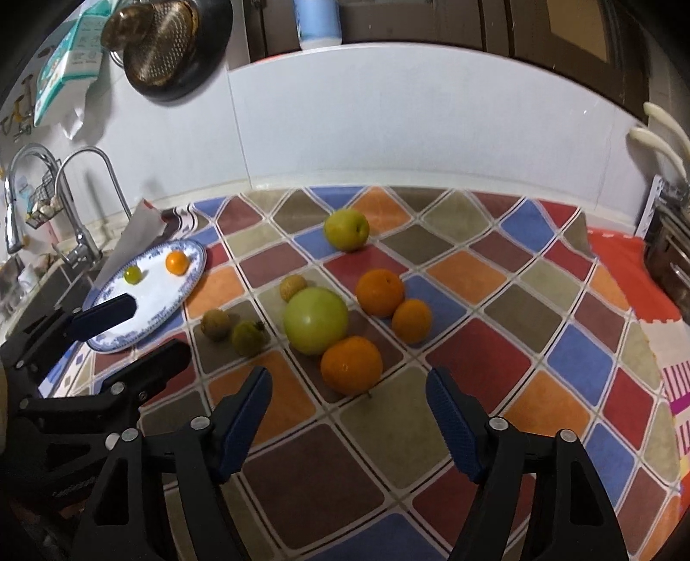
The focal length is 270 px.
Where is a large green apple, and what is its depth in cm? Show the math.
Pixel: (315, 316)
Edge pixels: (288, 339), (341, 299)
Apparent size = sqrt((341 - 288)^2 + (339 - 299)^2) = 66 px
Physical size ≈ 4.7 cm
Distance = focal length * physical size / apparent size = 270 * 4.7 / 66 = 19.2 cm
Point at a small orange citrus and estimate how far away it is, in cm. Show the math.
Pixel: (353, 365)
Edge pixels: (339, 342), (364, 391)
Apparent size = sqrt((364 - 339)^2 + (391 - 342)^2) = 55 px
Physical size ≈ 3.5 cm
Distance = focal length * physical size / apparent size = 270 * 3.5 / 55 = 17.2 cm
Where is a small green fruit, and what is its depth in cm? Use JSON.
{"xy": [248, 338], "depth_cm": 19.4}
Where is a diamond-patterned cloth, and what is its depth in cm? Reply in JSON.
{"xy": [535, 330], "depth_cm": 19.5}
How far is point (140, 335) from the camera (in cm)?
21.1
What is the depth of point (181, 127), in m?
0.307
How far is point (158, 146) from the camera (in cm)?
32.9
